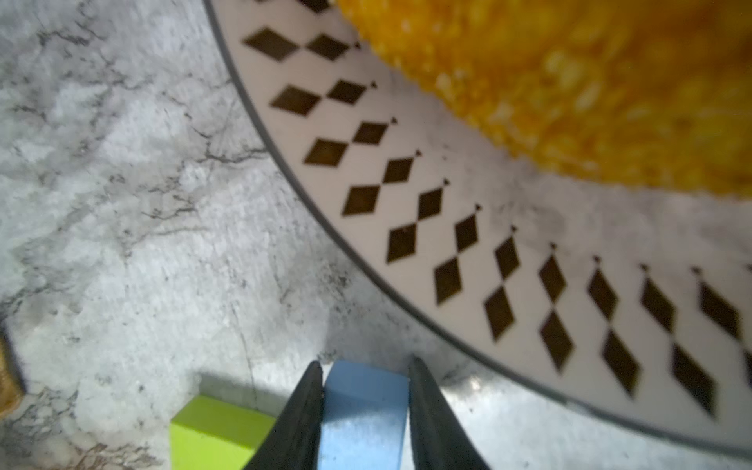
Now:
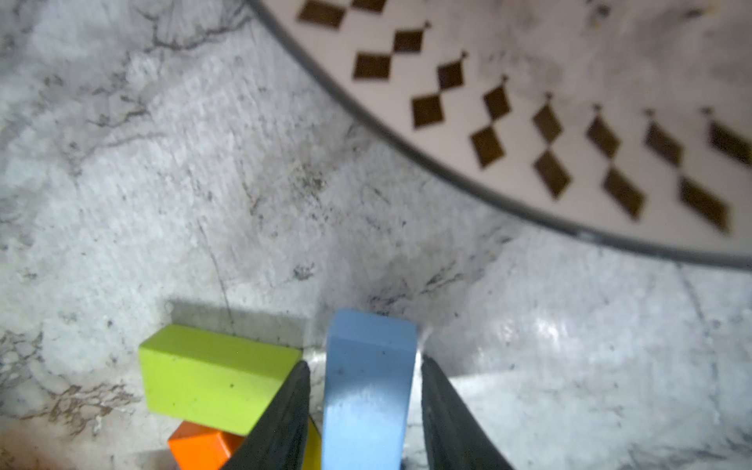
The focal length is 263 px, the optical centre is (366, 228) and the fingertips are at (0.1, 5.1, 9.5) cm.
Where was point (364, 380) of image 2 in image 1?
out of view
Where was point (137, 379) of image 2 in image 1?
[161, 444]
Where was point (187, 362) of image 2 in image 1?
[214, 441]
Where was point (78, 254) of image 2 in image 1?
[120, 324]
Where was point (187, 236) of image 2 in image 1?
[220, 316]
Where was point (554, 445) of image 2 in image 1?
out of view
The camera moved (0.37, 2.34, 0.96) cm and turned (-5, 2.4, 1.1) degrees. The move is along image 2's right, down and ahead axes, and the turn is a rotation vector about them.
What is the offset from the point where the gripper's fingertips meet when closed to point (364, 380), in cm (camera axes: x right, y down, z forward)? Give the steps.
In image 1: out of view, so can't triangulate
Depth ≈ 8.0 cm
Right of the camera ≈ -0.1 cm
Down from the camera ≈ 4.3 cm
From the fingertips = (right, down, depth) − fingertips = (-0.1, 4.3, 8.0) − (0.1, 5.1, 9.5) = (-0.2, -0.8, -1.5) cm
If I closed now, would that point be between the fingertips? maybe
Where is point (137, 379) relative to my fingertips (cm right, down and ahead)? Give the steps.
In image 1: (161, 444)
Lens distortion: small, but non-square pixels can throw off triangulation
Depth ≈ 12.4 cm
Right of the camera ≈ -10.8 cm
Down from the camera ≈ 6.7 cm
From the fingertips = (right, down, depth) − fingertips = (-10.8, 6.7, 12.4) − (0.1, 5.1, 9.5) = (-10.9, 1.6, 2.9) cm
If I closed now, would that point be between the fingertips? no
